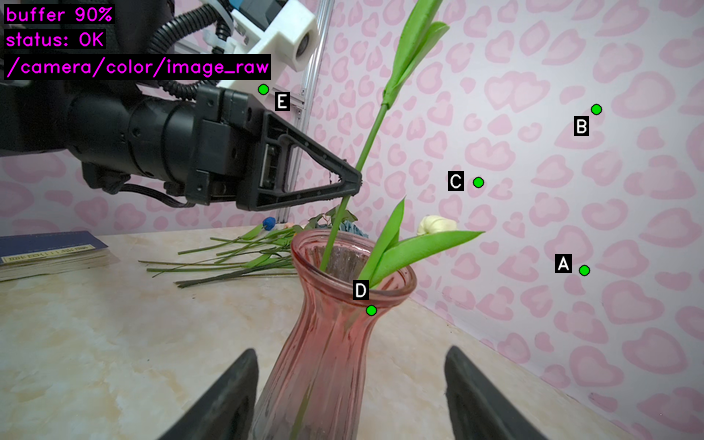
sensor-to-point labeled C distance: 56.9 cm
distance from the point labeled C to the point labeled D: 51.9 cm
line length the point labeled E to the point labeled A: 61.1 cm
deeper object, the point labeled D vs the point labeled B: the point labeled B
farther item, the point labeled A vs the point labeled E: the point labeled A
